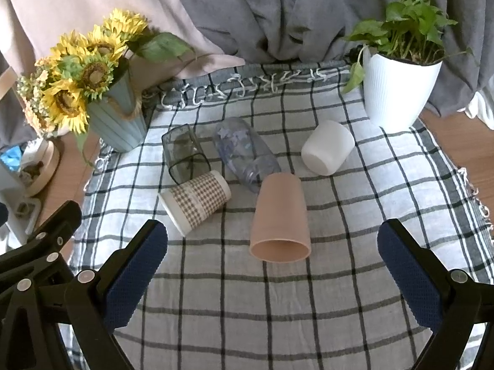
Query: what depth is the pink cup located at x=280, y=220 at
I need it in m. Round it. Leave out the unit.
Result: 0.29
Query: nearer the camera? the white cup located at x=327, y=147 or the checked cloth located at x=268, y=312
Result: checked cloth
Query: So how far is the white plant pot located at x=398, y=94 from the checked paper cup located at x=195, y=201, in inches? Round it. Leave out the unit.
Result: 14
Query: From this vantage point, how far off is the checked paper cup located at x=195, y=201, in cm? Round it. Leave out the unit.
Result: 33
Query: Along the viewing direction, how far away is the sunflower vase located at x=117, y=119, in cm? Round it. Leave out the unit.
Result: 43
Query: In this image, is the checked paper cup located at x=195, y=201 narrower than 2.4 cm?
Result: No
